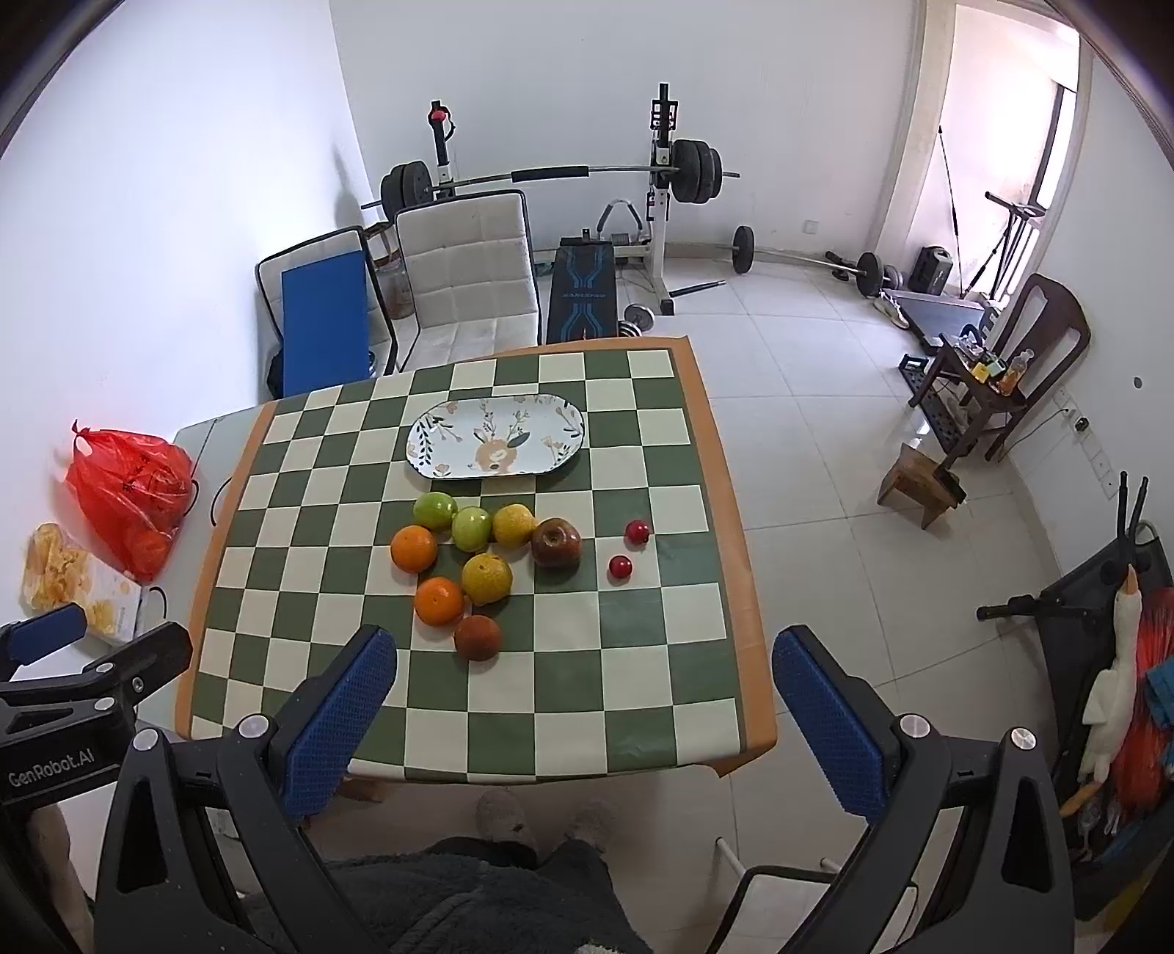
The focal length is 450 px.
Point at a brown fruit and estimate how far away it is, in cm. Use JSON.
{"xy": [478, 634], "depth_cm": 49.8}
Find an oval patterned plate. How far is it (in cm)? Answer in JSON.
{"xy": [519, 432], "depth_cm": 71.0}
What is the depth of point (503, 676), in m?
0.52
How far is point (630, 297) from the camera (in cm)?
219.3
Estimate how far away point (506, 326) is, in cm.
137.0
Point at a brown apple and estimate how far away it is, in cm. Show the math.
Location: (556, 544)
Edge pixels: (530, 542), (581, 542)
Span in the image = 581 - 530 = 51 px
Physical span: about 6.3 cm
Distance = focal length * physical span / span in the image = 450 * 6.3 / 51 = 55.6 cm
